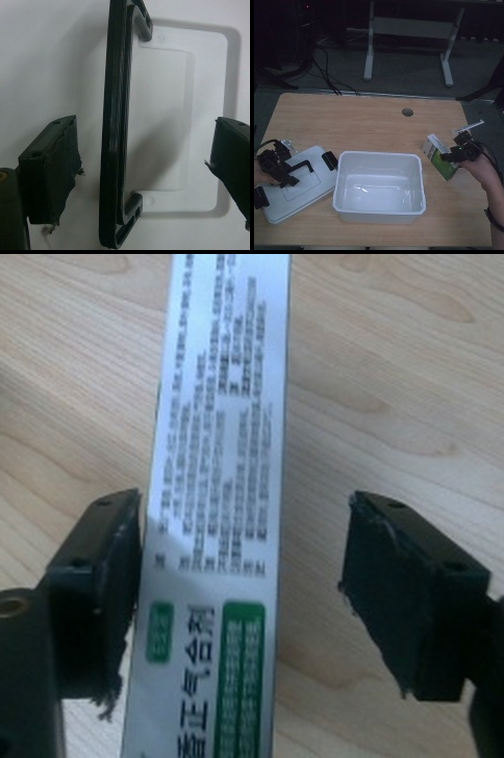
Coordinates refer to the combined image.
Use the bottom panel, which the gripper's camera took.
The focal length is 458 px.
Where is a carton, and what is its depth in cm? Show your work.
Pixel: (217, 496)
Opposite edges: (142, 503), (281, 508)
Size in pixels = sqrt((281 - 142)^2 + (508 - 503)^2) = 139 px
Physical size: about 2.8 cm
Distance = focal length * physical size / size in pixels = 458 * 2.8 / 139 = 9.2 cm
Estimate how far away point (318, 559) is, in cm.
18.0
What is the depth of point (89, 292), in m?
0.211
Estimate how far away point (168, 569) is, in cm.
8.9
